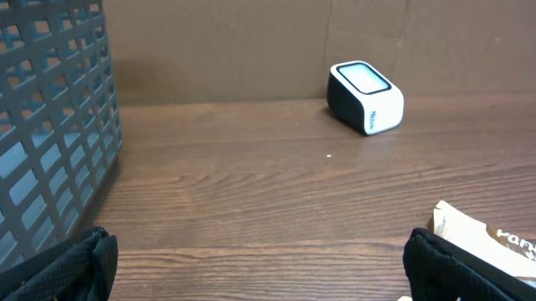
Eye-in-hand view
* **the basket at <43, 133> offset left or right of the gripper:** 0.165 m left
* **lens-to-basket at <43, 133> distance:** 0.231 m
